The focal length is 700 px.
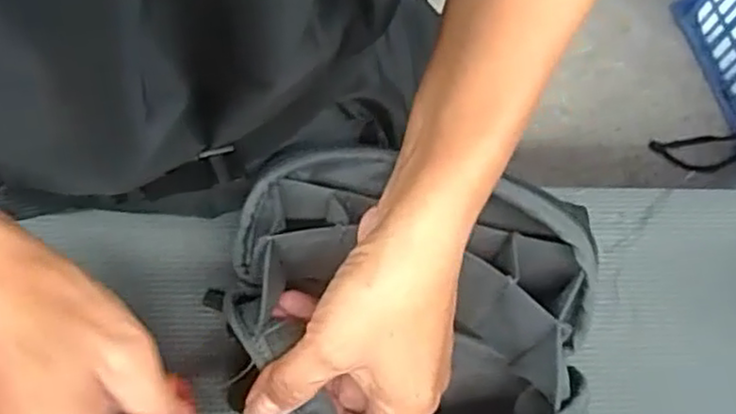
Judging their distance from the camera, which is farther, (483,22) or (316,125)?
(316,125)

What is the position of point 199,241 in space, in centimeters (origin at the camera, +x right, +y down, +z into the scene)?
(-9.3, 1.9, 37.6)

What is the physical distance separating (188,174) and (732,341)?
0.313 m

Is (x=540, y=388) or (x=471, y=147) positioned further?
(x=540, y=388)

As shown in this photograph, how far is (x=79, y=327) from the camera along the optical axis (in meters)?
0.223

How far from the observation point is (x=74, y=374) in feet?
0.704

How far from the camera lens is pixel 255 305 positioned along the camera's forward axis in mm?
302

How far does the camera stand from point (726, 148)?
1.510 meters

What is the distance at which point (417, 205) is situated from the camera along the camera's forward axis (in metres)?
0.262

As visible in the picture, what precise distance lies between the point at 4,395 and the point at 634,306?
12.86 inches

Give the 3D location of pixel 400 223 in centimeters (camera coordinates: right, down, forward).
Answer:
(1.1, 0.6, 26.3)

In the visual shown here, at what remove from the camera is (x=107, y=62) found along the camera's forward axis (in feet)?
0.582

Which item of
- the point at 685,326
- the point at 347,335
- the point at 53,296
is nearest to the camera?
the point at 53,296

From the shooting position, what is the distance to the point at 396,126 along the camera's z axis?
404 mm

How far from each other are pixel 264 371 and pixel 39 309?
9.4cm

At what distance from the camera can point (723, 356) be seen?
1.326 ft

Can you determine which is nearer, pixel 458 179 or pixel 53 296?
pixel 53 296

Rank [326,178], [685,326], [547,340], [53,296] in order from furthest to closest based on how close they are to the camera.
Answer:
[685,326] → [326,178] → [547,340] → [53,296]

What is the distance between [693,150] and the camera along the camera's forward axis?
1500mm

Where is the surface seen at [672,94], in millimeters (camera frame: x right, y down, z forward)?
(639, -237, 1550)

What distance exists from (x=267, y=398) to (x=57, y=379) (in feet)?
0.303

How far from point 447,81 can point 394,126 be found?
13.0cm

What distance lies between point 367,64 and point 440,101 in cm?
11.1
